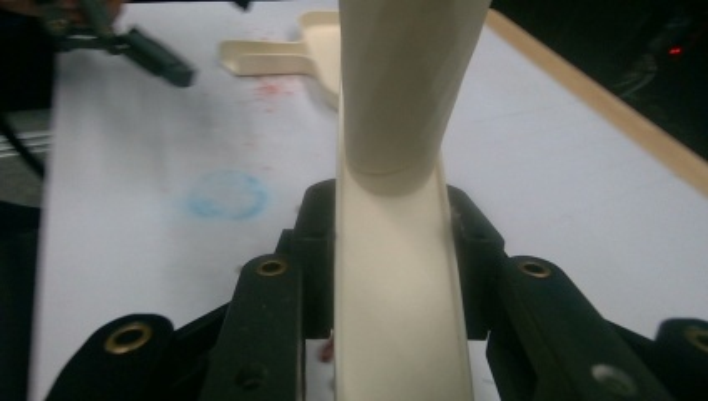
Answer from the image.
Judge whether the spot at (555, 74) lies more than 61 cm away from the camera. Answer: Nope.
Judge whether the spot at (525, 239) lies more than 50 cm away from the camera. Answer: Nope.
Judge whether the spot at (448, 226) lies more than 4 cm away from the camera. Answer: Yep.
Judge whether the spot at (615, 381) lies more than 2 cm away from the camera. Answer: Yep.
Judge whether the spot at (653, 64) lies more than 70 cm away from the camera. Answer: Yep.
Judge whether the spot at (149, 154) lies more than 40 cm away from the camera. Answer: Nope.
